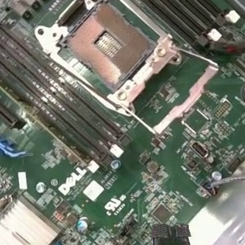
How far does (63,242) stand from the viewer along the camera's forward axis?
0.261 meters

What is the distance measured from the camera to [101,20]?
0.868 feet

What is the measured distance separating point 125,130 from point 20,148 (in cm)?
8.5

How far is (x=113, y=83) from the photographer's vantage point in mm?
261

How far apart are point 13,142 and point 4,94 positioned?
39 mm

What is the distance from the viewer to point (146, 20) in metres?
0.262

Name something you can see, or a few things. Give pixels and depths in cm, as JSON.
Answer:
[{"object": "motherboard", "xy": [139, 157], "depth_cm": 26.0}]

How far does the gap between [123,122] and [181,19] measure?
94 mm

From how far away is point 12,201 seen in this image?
0.867 feet

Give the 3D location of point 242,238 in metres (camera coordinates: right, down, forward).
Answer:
(0.070, 0.068, 0.180)

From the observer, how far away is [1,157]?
26.8 centimetres

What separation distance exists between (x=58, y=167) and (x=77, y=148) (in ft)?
0.073

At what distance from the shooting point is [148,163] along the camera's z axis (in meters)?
0.260

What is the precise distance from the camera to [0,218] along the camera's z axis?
26.6cm

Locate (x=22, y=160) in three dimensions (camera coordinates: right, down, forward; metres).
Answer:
(-0.079, 0.030, 0.267)
